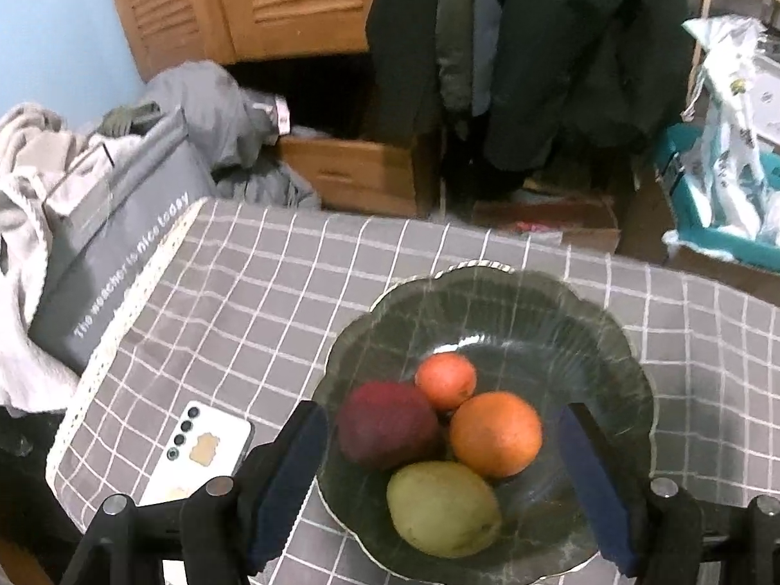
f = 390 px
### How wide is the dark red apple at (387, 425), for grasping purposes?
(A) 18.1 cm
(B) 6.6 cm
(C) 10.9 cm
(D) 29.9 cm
B

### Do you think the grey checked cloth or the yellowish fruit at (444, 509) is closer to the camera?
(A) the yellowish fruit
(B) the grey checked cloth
A

